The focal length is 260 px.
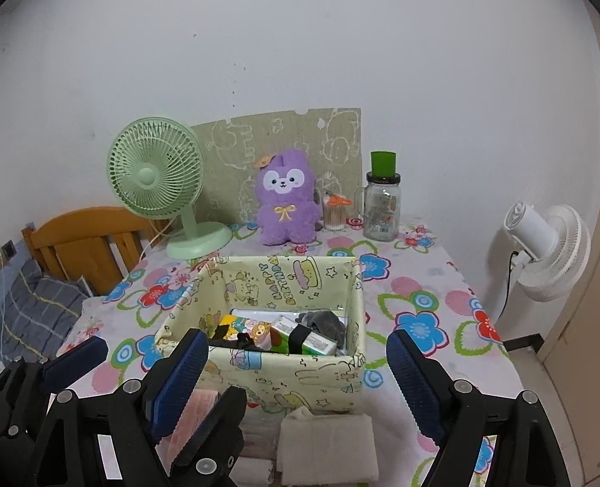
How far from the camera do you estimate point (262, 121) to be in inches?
22.85

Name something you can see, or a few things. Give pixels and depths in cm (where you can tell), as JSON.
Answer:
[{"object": "folded white cloth", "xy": [325, 444], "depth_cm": 17.7}, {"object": "green carton", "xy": [302, 340], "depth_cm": 24.8}, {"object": "cotton-swab pot", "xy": [335, 212], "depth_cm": 58.9}, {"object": "grey cloth", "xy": [323, 322], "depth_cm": 26.9}, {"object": "white fan", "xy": [549, 251]}, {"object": "purple plush toy", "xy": [287, 203], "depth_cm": 54.3}]

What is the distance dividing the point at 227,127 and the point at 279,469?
669 mm

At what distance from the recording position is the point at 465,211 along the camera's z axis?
638 millimetres

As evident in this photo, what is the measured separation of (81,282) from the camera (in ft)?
2.578

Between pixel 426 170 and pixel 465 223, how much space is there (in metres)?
0.210

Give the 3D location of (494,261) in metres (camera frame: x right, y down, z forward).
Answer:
(0.652, 0.047, 0.697)

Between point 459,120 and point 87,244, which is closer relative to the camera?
point 459,120

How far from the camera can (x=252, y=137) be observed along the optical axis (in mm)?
600

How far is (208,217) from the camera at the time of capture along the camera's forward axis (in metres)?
0.706

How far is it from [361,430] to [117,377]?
12.85 inches

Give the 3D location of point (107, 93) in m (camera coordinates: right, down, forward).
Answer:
(-0.568, -0.464, 0.523)

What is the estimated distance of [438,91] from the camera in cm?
50.2

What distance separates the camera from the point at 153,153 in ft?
1.318

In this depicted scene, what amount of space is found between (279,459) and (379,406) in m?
0.118

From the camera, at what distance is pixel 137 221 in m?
0.679

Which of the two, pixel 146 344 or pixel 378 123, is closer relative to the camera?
pixel 146 344

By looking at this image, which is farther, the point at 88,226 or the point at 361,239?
the point at 88,226
